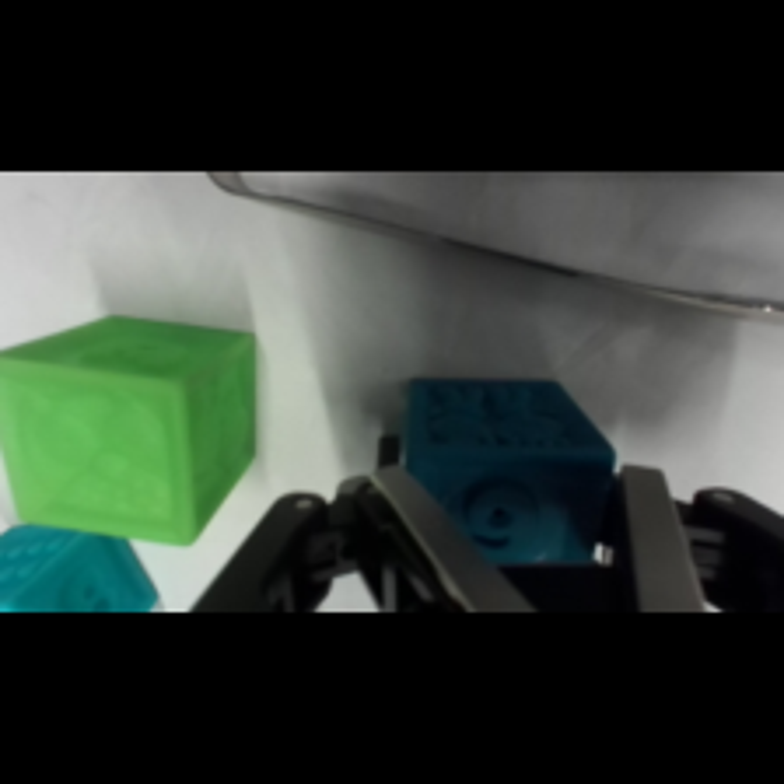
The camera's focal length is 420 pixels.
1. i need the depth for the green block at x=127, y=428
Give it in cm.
11.7 cm
